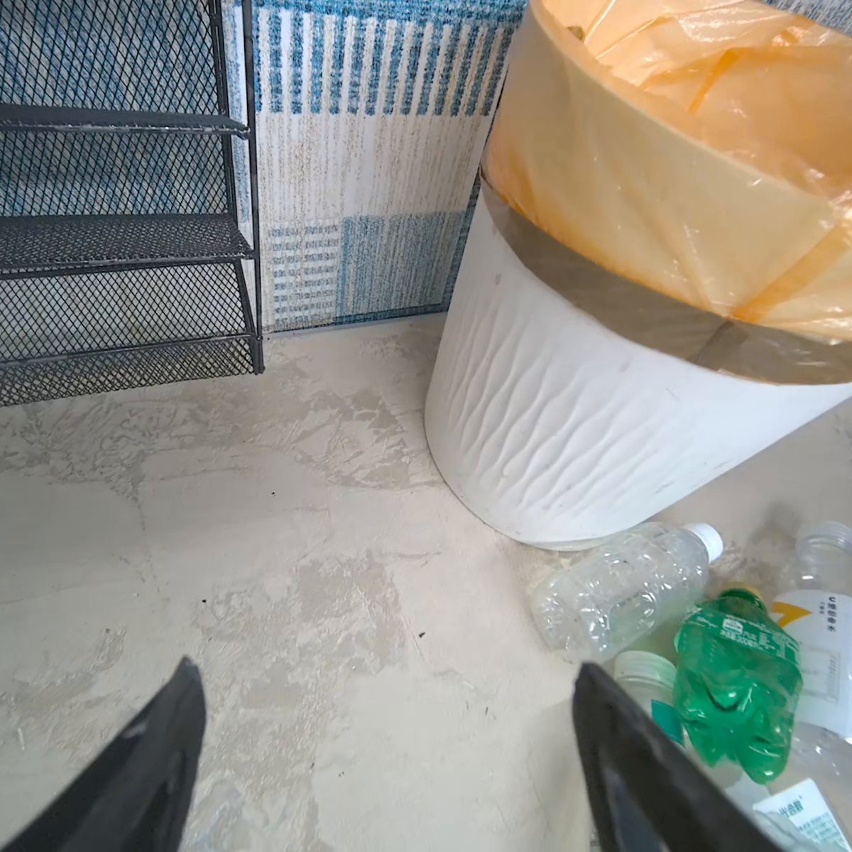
the green bottle at pixel (x=738, y=681) offset left or right of the gripper - 0.207 meters to the right
hand lateral shift for the white cap at pixel (x=701, y=530) - 0.255 meters to the right
the white cap at pixel (x=701, y=530) offset from the gripper tips along pointing direction - 0.238 meters
